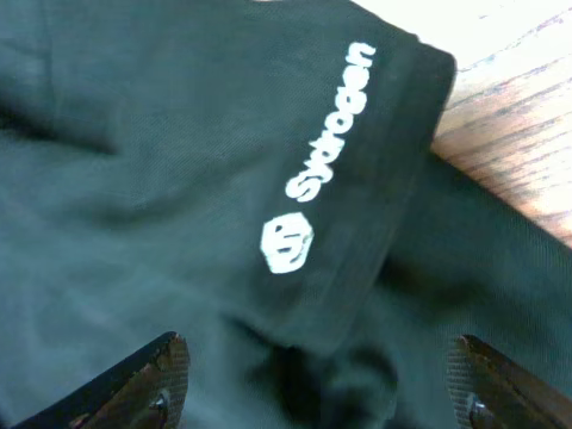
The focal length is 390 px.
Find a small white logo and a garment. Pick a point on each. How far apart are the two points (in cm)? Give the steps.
Small white logo: pixel (287, 231), depth ≈ 14.5 cm
Garment: pixel (171, 130), depth ≈ 15.0 cm
Gap in the image plane ≈ 6.0 cm
Depth gap = 15.0 − 14.5 = 0.5 cm
Total distance = √(gap in the image plane² + depth gap²) = √(6.0² + 0.5²) = 6.0 cm
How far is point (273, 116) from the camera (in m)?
0.140
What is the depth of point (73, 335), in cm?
19.1
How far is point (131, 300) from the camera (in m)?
0.176
